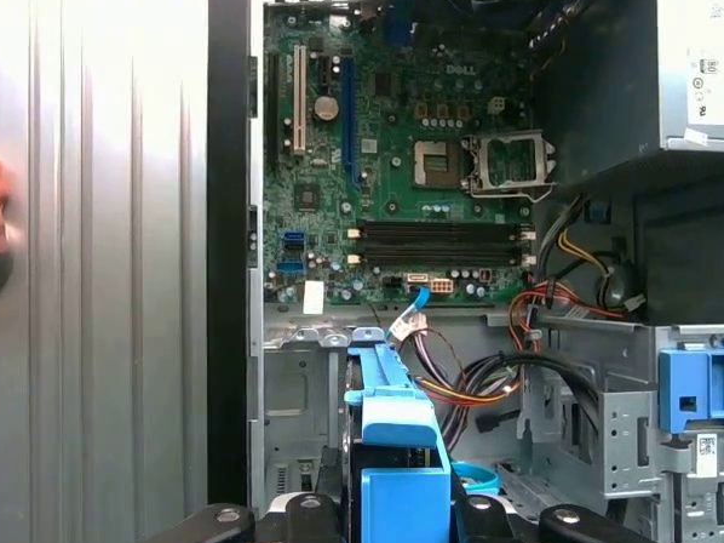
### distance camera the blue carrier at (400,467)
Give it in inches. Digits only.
4.7

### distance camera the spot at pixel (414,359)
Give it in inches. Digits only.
15.9

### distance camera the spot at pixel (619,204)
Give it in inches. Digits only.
17.5

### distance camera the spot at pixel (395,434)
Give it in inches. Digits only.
4.6

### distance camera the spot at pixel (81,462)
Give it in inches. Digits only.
15.0

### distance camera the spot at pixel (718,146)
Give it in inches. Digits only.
11.4

